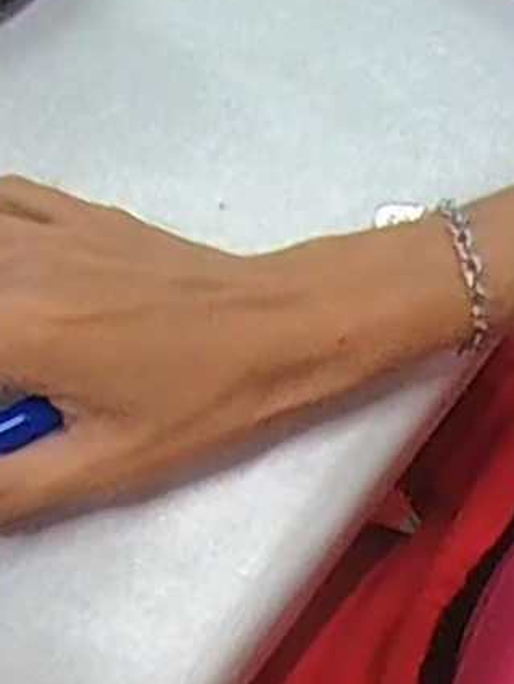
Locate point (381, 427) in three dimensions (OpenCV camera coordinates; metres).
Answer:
(0.040, 0.028, 0.333)

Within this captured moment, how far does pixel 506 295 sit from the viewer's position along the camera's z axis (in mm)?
296

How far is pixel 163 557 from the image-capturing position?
32.0cm

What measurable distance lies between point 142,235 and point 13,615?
0.411ft

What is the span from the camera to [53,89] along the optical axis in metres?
0.362

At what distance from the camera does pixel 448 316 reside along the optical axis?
297 mm

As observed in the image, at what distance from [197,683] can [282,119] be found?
0.629 ft

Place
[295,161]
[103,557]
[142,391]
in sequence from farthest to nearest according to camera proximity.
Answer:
[295,161] > [103,557] > [142,391]

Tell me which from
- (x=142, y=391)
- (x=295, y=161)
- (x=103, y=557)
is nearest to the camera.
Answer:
(x=142, y=391)

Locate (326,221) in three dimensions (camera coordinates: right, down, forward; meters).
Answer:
(0.023, -0.041, 0.351)

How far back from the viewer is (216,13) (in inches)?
14.70

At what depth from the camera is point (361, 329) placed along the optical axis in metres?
0.297

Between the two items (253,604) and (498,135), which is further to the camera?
(498,135)

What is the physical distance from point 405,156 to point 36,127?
5.03 inches

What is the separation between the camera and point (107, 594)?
12.51 inches

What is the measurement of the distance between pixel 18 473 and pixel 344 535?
0.109m

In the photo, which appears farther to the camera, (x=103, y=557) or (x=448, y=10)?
(x=448, y=10)

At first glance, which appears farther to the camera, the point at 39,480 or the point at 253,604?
the point at 253,604

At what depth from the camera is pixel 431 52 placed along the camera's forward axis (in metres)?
0.364

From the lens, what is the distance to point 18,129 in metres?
0.359

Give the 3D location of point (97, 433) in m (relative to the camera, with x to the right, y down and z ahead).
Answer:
(-0.045, 0.026, 0.288)

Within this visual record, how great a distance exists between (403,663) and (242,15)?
28.6cm

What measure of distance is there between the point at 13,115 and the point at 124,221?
75 mm
